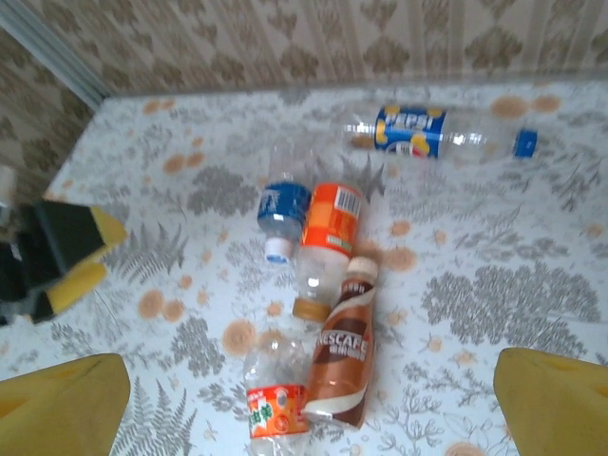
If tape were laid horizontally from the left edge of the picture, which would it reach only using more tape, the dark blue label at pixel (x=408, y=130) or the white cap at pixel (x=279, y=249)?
the dark blue label
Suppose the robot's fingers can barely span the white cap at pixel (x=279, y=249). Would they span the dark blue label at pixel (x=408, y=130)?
no
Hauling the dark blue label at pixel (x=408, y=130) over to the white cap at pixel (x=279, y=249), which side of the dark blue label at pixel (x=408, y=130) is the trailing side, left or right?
right
